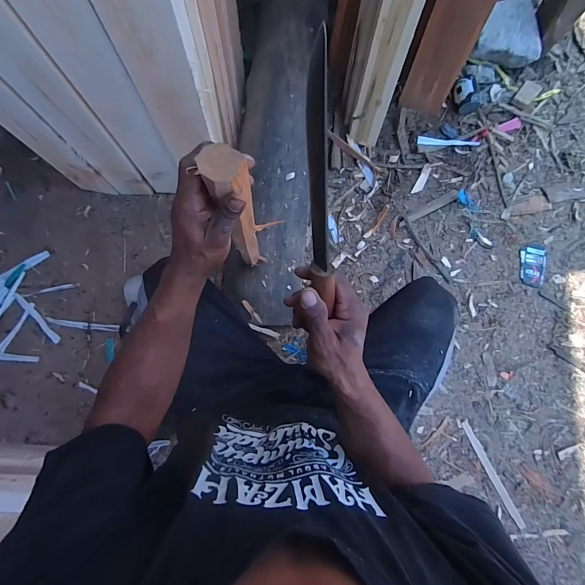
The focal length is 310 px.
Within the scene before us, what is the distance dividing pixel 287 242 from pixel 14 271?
78.6 centimetres

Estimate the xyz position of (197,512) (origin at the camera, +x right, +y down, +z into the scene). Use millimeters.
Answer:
(-77, 178, 255)

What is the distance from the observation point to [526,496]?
2.568 feet

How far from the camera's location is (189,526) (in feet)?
0.780

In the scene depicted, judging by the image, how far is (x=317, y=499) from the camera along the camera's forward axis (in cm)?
29.1

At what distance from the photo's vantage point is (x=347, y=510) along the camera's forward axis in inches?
10.88

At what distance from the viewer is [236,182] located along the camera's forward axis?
28.8 centimetres

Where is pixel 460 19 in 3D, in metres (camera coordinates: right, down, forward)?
(0.371, -0.605, 0.695)

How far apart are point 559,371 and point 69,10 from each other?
123.1 centimetres

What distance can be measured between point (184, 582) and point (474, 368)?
0.834m

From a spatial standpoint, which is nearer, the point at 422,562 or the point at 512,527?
the point at 422,562

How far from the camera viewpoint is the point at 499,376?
0.823m

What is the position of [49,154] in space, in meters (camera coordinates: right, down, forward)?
(-0.562, -0.320, 0.728)

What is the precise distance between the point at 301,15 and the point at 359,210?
54.7cm

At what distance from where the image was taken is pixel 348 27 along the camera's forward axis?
0.779m

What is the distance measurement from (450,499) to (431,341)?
0.821 feet

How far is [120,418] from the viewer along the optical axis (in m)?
0.343

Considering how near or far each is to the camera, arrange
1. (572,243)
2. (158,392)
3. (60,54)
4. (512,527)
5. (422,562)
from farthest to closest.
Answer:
(572,243)
(512,527)
(60,54)
(158,392)
(422,562)

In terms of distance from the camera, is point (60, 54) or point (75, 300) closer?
point (60, 54)

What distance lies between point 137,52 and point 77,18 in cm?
7.5

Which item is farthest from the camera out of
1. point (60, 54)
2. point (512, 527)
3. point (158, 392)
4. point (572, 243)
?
point (572, 243)

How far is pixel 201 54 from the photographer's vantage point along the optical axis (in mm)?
537
